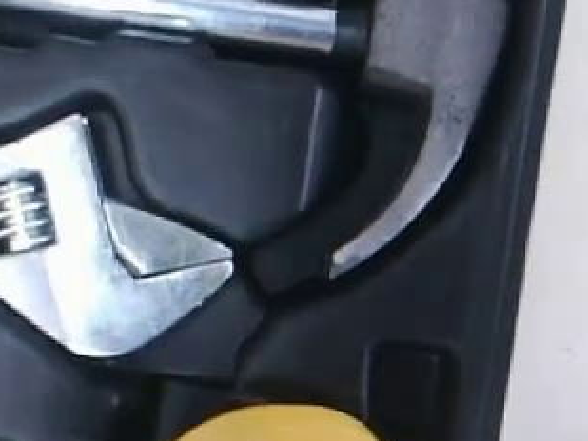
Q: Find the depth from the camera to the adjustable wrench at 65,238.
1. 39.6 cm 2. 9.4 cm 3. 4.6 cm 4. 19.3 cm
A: 4
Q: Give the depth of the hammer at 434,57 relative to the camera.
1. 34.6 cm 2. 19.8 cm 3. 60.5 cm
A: 2
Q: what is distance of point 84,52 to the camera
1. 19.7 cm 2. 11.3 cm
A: 1
